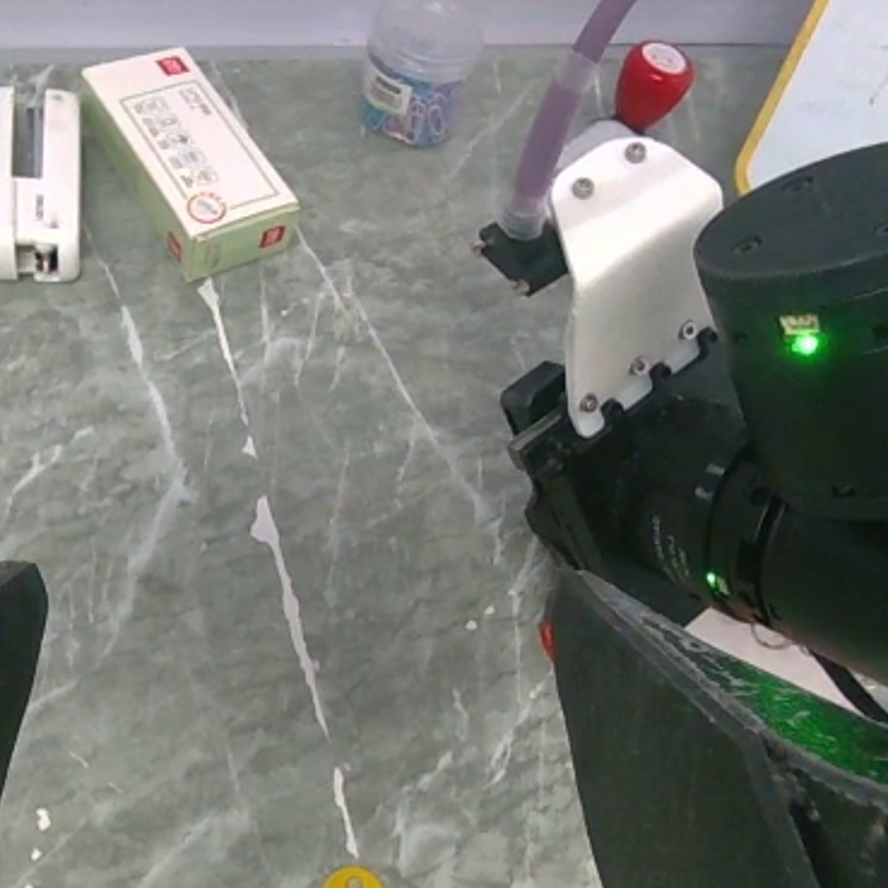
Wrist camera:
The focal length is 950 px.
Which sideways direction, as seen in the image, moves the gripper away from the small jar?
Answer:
left
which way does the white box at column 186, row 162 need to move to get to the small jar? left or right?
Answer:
right
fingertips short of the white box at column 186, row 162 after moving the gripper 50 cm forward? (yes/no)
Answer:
no
